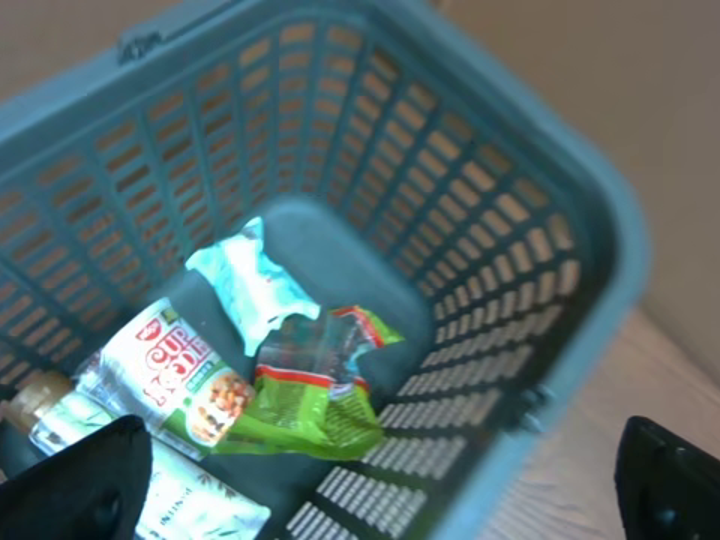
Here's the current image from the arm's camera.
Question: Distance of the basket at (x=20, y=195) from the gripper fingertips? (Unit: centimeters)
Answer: approximately 25.8cm

